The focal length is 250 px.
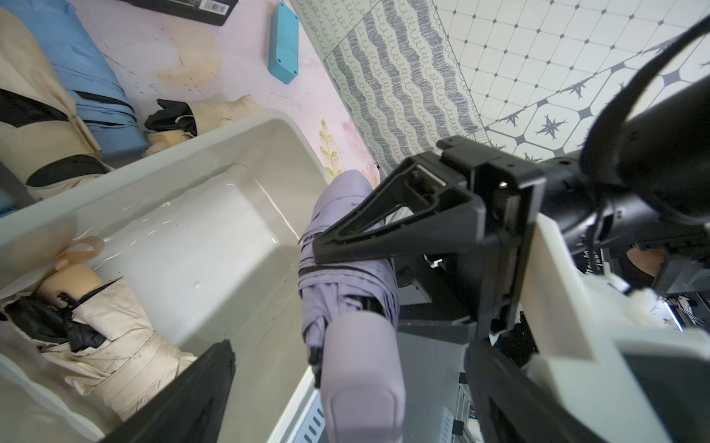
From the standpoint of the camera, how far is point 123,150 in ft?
0.875

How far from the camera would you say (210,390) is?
0.082 meters

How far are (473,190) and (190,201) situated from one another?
1.105 ft

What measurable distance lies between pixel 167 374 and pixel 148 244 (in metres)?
0.136

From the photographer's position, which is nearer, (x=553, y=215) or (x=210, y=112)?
(x=553, y=215)

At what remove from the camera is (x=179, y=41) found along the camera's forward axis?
368 mm

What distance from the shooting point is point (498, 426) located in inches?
3.18

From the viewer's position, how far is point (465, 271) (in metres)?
0.135

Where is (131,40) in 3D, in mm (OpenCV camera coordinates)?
(-283, -213, 322)

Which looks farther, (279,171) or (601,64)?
(601,64)

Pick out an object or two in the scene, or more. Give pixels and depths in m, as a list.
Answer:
- folded lilac umbrella (348, 291): 0.112 m

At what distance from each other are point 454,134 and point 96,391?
71.5 cm

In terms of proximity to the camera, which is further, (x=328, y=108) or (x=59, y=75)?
(x=328, y=108)

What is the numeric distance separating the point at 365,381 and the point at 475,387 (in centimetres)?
4.7

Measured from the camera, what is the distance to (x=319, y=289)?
117 mm

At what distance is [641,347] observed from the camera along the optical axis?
0.070m

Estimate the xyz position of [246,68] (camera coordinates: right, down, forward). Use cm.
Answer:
(-18.6, -24.8, 44.8)

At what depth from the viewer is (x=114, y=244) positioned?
0.260 metres
